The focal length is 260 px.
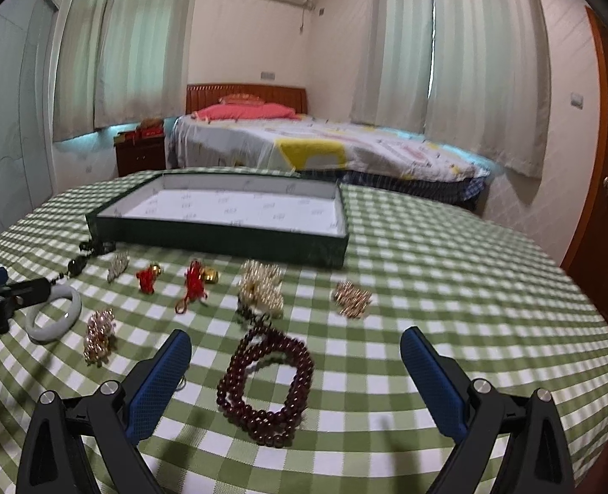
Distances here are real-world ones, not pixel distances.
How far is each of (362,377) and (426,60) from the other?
2.070 metres

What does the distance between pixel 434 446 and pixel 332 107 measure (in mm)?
2808

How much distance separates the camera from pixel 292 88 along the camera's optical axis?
2.592 metres

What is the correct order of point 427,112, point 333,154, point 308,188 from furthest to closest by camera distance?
point 427,112
point 333,154
point 308,188

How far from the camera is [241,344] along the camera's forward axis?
152 mm

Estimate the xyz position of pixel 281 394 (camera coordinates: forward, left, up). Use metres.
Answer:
(0.136, 0.013, -0.087)

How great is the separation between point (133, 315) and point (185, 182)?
0.326 metres

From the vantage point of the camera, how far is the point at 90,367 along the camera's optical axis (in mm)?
120

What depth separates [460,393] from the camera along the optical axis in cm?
6.3

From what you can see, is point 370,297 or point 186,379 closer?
point 186,379

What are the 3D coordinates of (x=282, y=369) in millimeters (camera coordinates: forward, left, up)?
(152, 13, -78)

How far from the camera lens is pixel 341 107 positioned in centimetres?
232.1

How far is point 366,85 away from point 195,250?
2229mm

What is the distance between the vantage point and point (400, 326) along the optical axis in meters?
0.193

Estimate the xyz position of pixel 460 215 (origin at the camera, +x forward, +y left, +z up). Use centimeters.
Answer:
(47.2, -32.8, 6.9)

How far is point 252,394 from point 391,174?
87.7 centimetres

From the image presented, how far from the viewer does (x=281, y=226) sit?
1.070 feet

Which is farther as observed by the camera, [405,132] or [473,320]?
[405,132]

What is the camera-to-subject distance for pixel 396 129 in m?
1.763

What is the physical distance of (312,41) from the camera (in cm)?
234.2

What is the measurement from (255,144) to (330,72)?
226.0 cm

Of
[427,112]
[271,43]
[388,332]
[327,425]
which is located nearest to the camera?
[327,425]

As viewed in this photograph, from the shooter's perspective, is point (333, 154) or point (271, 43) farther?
point (271, 43)
